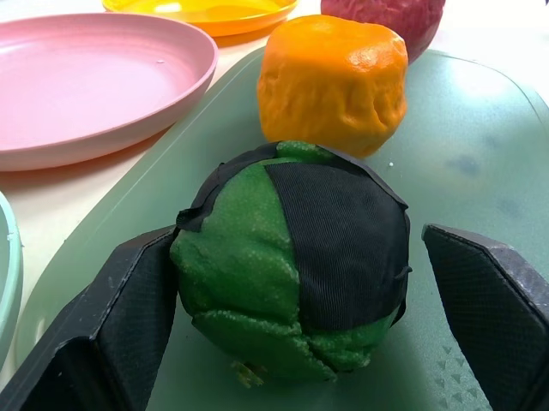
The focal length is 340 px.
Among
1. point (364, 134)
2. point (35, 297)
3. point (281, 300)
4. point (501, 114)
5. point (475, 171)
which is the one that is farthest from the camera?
point (501, 114)

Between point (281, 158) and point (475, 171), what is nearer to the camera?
point (281, 158)

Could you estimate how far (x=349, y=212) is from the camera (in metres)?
0.079

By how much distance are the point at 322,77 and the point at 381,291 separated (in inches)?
3.33

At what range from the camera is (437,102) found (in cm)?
21.2

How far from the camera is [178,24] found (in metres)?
0.254

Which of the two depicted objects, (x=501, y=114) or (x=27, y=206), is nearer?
(x=27, y=206)

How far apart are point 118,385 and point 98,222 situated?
9.2 centimetres

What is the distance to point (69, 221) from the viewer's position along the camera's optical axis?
5.54 inches

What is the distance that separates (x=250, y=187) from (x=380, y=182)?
0.116 ft

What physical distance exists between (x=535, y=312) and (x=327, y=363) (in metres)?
0.041

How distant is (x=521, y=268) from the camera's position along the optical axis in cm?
6.8

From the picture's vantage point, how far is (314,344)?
0.073 meters

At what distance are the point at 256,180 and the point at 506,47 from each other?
31.7cm

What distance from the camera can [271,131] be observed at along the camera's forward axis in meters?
0.148

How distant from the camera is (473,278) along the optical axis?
7.7cm

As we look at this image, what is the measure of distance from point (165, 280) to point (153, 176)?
0.283ft

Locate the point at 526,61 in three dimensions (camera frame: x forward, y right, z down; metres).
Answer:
(0.266, 0.200, -0.116)

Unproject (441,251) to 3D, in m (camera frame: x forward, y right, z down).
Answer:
(0.092, 0.045, 0.012)

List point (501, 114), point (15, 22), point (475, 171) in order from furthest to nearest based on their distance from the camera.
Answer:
point (15, 22)
point (501, 114)
point (475, 171)

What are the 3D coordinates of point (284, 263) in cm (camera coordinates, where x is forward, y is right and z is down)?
(7.0, 0.2, 1.2)

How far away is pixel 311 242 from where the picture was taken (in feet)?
0.238

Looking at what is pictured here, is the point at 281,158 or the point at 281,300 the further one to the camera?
the point at 281,158
